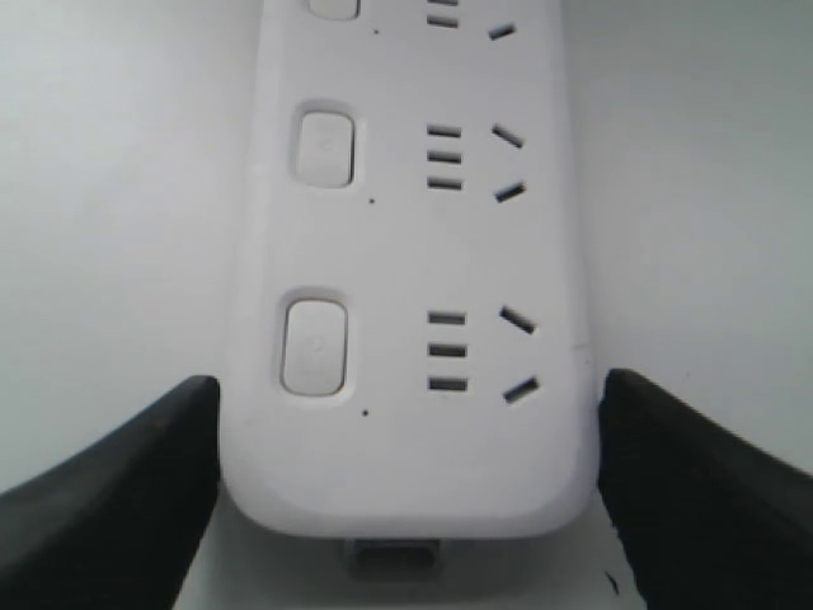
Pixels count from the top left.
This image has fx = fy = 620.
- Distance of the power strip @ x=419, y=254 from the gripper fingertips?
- approx 3.7 centimeters
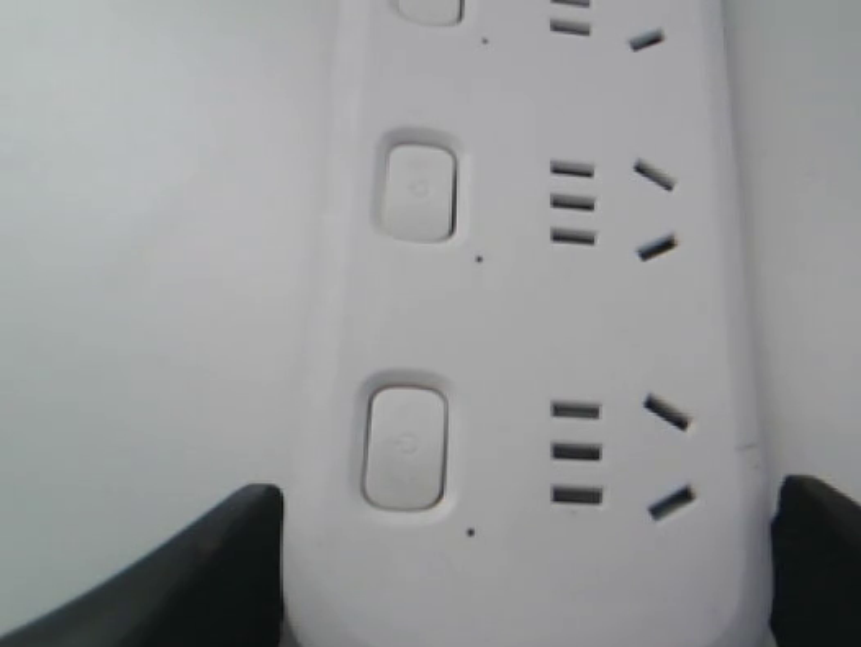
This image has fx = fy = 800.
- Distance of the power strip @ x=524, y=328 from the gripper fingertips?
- approx 3.7 centimeters
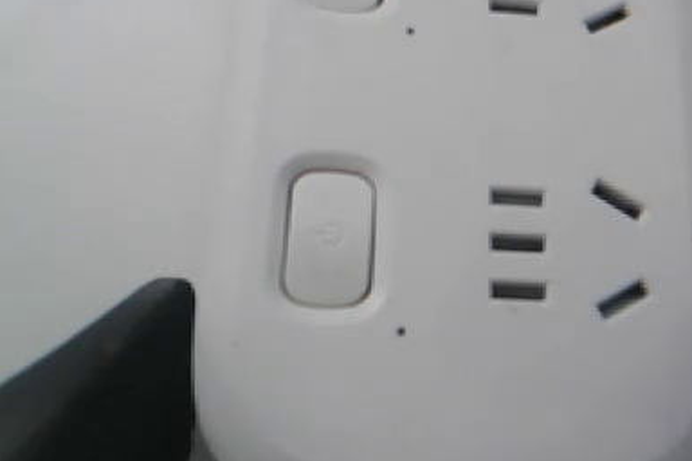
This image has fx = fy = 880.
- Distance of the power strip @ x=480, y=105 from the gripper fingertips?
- approx 3.7 centimeters
